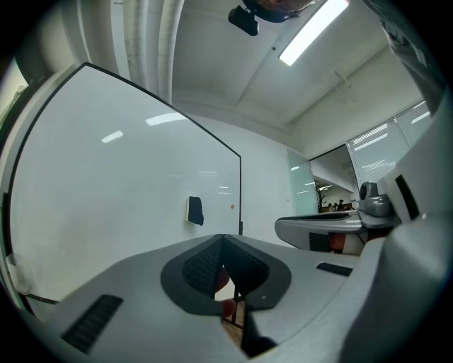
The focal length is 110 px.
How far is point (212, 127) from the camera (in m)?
1.561
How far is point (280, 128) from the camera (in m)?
2.551
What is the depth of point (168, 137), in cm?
43.9
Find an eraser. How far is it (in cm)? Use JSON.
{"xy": [195, 210], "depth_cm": 47.1}
